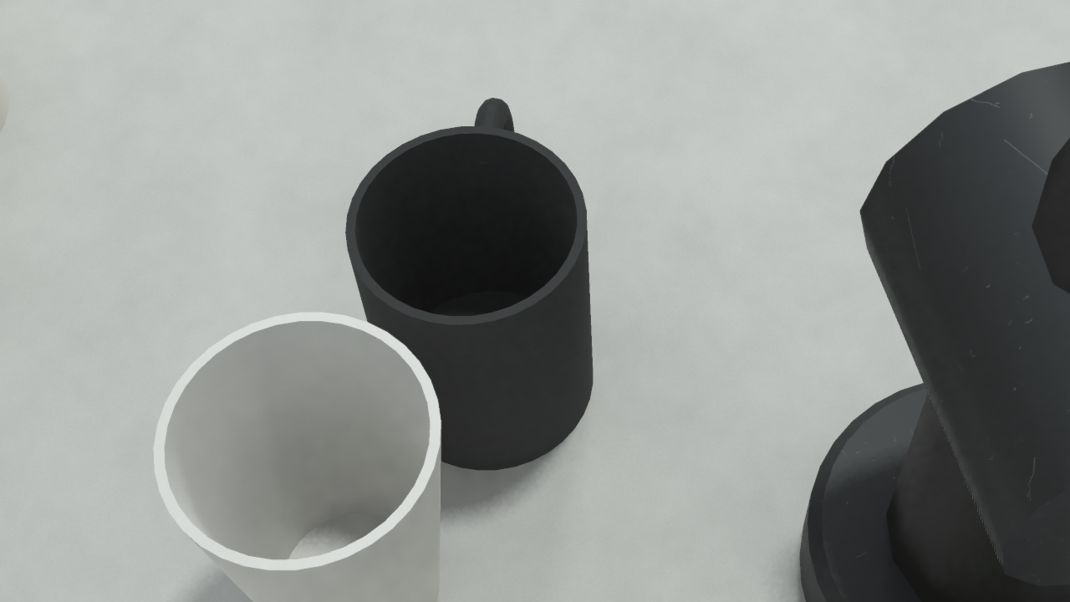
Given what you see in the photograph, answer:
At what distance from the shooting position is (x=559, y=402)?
521mm

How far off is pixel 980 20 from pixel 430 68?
22.9cm

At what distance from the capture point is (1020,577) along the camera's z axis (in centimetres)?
36.9

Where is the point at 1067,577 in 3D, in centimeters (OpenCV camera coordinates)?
(13.0, 6.8, 37.7)

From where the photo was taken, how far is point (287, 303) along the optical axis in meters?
0.583

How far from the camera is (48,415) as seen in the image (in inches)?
22.13

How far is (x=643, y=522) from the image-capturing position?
52.8 cm

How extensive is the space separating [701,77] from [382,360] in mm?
239

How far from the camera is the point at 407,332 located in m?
0.471

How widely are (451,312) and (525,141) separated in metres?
0.100

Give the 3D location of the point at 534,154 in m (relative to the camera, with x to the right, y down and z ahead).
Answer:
(0.000, -0.047, 0.493)

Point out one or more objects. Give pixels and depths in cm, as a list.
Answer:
- cup [308,461]: 50.1 cm

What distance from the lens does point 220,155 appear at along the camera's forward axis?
622 millimetres

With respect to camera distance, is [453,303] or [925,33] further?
[925,33]

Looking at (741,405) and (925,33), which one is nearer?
(741,405)

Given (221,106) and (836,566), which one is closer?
(836,566)

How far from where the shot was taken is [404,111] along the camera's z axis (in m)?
0.629

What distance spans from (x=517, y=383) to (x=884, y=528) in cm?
12.4
